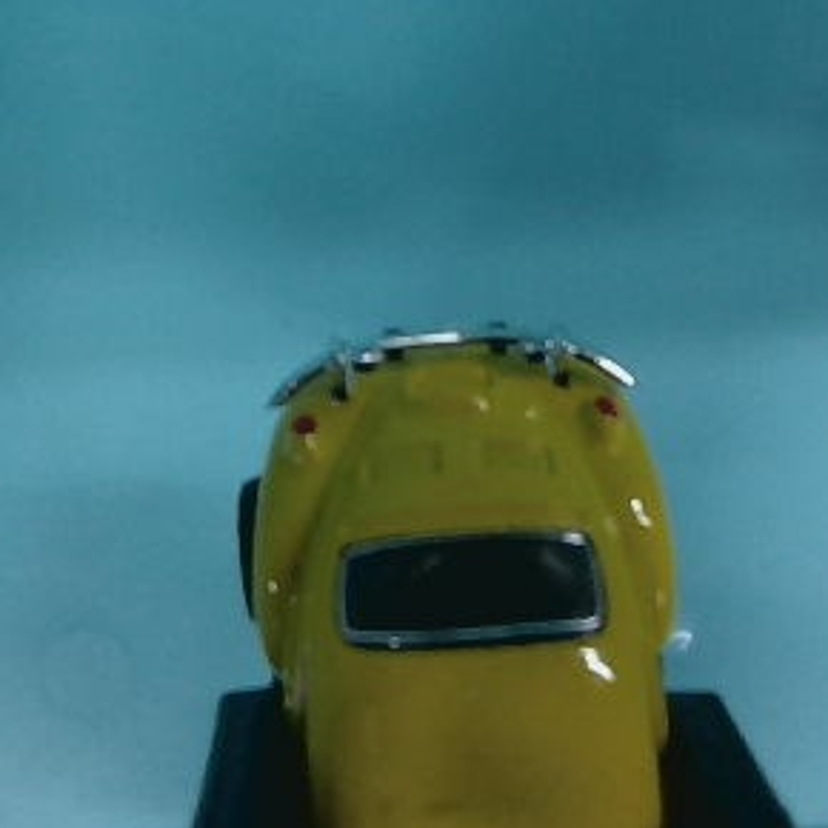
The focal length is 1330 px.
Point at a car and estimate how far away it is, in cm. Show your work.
Location: (458, 555)
Edges: (266, 650), (660, 650)
Apparent size = 660 - 266 = 394 px
Real size ≈ 4.3 cm
Depth = focal length × real size / apparent size = 1330 × 4.3 / 394 = 14.5 cm
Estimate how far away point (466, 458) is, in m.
0.146
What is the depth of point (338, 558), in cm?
14.1
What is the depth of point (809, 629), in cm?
20.6
